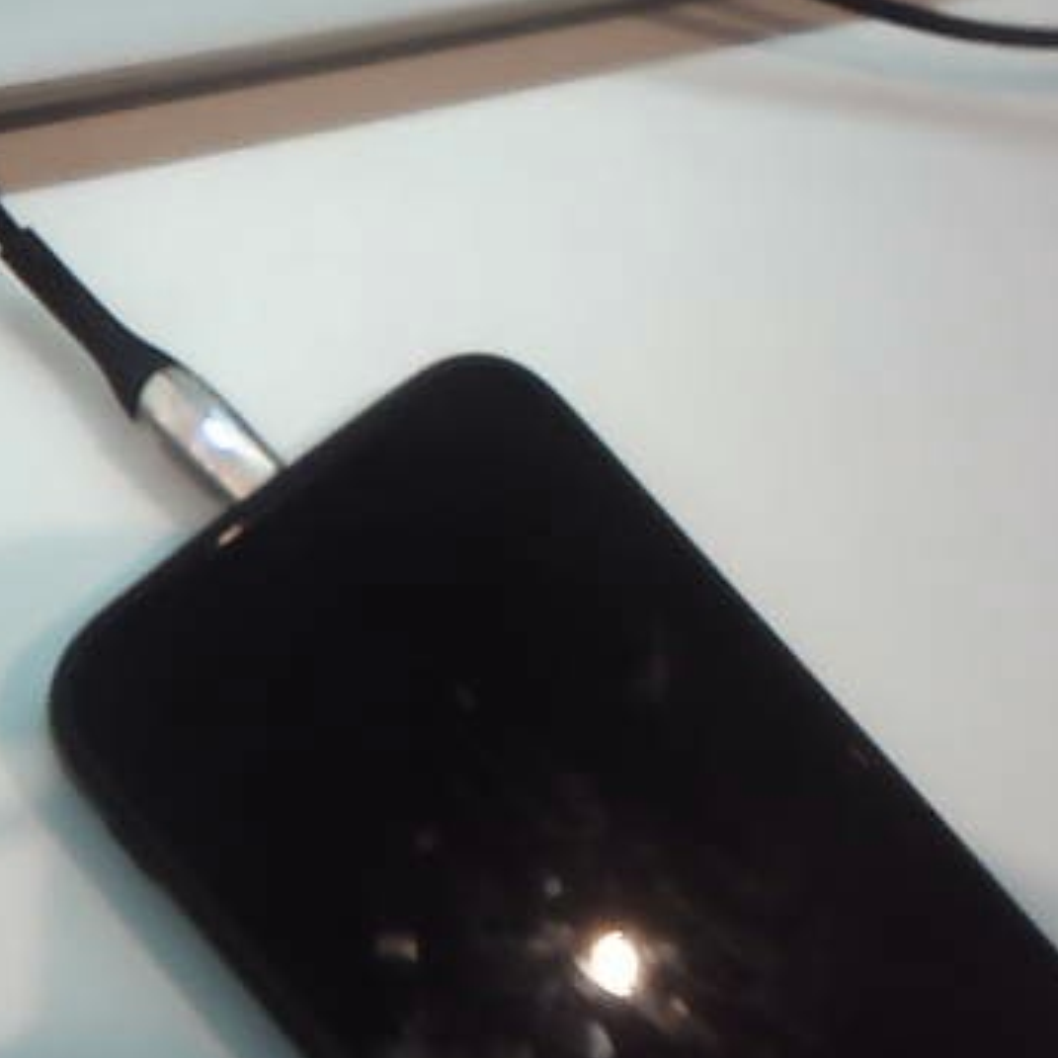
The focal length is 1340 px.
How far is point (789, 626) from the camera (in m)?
0.189
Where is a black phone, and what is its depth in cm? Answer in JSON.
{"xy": [641, 884], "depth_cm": 16.1}
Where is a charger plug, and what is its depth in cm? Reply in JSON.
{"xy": [203, 440], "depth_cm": 16.4}
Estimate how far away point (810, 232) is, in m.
0.210
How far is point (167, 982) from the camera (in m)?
0.154
